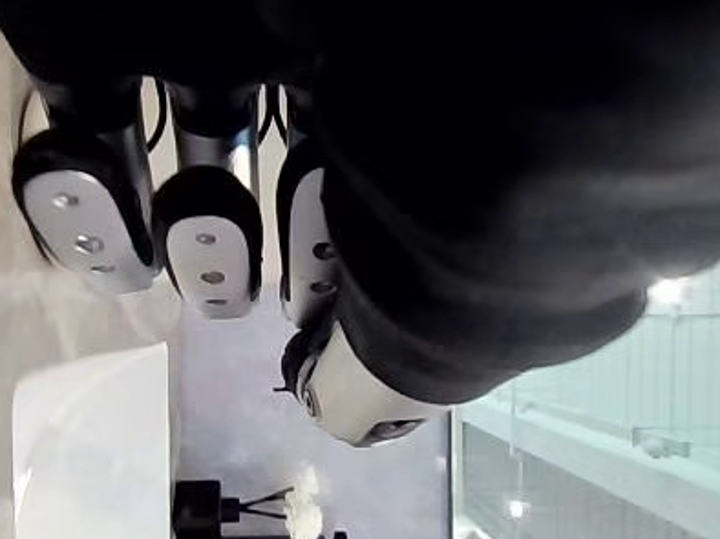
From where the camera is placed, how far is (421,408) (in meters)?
0.086

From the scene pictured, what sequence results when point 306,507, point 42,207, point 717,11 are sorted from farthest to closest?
point 306,507 → point 42,207 → point 717,11

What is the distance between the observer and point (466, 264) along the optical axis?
59 mm

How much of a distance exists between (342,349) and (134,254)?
5.1 centimetres

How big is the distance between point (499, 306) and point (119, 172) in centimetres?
6.7

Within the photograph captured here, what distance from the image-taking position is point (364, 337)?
7.8 centimetres

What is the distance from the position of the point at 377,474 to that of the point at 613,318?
2.100 feet

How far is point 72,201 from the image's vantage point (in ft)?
0.297

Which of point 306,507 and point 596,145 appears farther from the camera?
point 306,507

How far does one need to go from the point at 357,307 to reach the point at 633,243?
0.032 metres

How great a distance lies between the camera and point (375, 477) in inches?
25.80

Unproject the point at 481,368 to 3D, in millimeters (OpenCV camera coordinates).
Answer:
(15, 13, 72)

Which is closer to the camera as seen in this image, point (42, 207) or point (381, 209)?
point (381, 209)

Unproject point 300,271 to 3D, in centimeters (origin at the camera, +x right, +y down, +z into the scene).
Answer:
(-1.1, 0.1, 10.1)

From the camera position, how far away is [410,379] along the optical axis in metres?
0.079

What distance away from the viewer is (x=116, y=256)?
0.356 feet

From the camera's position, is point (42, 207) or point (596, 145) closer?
point (596, 145)

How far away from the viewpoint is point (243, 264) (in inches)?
4.20

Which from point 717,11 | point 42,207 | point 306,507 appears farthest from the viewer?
point 306,507

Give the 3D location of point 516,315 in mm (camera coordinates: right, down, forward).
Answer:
(17, 5, 63)

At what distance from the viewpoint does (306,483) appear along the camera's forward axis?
63.8 cm

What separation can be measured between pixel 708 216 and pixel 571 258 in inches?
0.48

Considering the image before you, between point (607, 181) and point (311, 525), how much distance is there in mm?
621
